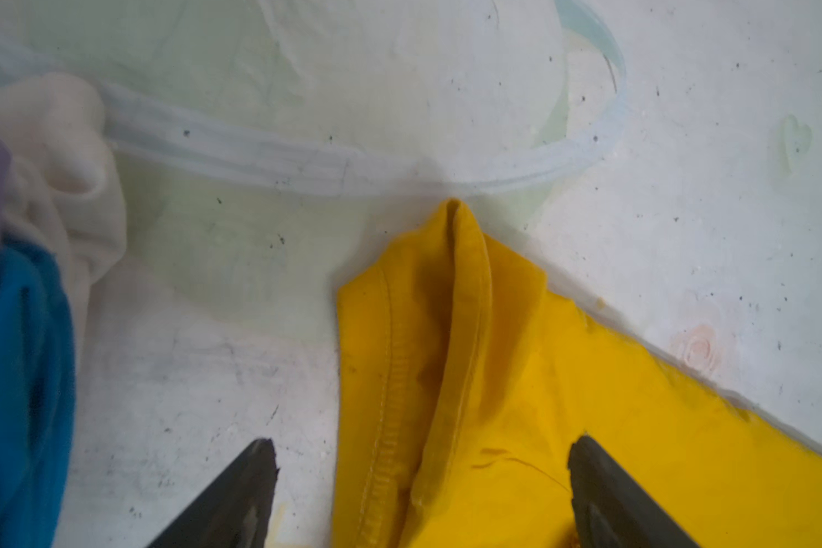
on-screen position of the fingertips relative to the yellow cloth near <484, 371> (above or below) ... below
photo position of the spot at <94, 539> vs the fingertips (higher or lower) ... lower
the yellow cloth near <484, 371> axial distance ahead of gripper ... 1.3 inches
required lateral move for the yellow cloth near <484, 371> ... right
